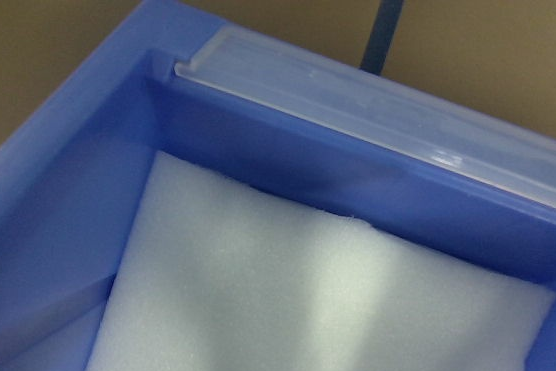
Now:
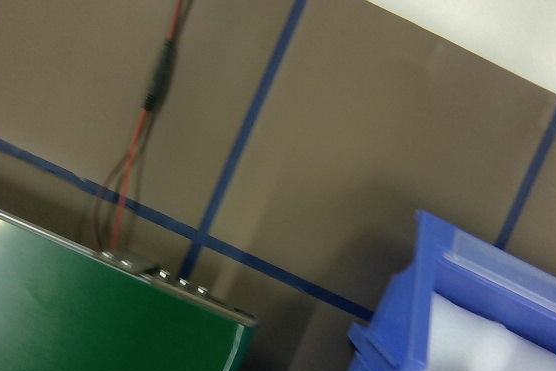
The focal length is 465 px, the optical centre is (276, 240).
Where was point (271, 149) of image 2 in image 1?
out of view
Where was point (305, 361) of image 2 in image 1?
hidden
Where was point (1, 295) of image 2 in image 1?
out of view
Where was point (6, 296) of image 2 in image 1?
out of view
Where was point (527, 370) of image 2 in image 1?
[430, 308]
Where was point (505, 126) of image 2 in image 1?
out of view
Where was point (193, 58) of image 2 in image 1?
out of view
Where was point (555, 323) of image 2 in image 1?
[458, 199]
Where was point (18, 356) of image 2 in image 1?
out of view
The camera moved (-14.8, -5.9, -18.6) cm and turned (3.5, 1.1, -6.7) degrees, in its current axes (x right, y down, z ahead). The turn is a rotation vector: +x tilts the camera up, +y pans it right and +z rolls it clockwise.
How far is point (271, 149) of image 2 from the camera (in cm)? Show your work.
Same point in image 1: out of view, so can't triangulate
Estimated depth: about 39.2 cm
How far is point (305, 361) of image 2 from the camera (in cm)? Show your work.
Same point in image 1: hidden, so can't triangulate
Estimated depth: about 39.9 cm
